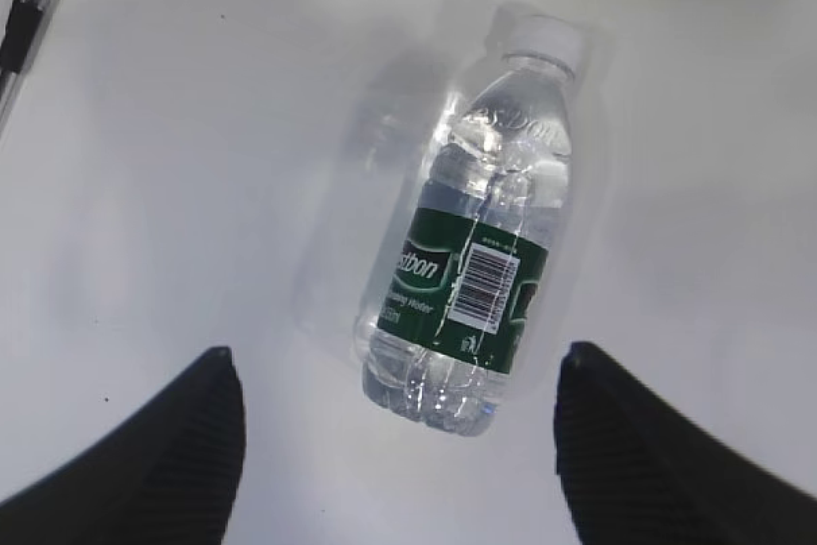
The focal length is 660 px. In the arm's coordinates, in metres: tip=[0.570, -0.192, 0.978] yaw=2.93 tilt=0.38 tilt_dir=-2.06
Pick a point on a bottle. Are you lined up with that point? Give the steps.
Bottle: pixel (490, 251)
Going straight down, the gripper lands at: (345, 256)
Error right in the picture ≈ 0.053 m
Error up in the picture ≈ 0.007 m
Picture right, in the arm's axes = (cos(yaw), sin(yaw)) = (cos(2.93), sin(2.93)) = (-0.978, 0.210)
Picture up, in the arm's axes = (-sin(yaw), cos(yaw)) = (-0.210, -0.978)
Move = error right · picture right + error up · picture up = 0.053 · (-0.978, 0.210) + 0.007 · (-0.210, -0.978) = (-0.053, 0.004) m
Goal = tip + move = (0.570, -0.192) + (-0.053, 0.004) = (0.517, -0.188) m
Distance to move = √((-0.053)² + 0.004²) = 0.053 m
Lined up (within 0.02 m)? 0.053 ≥ 0.02, so no
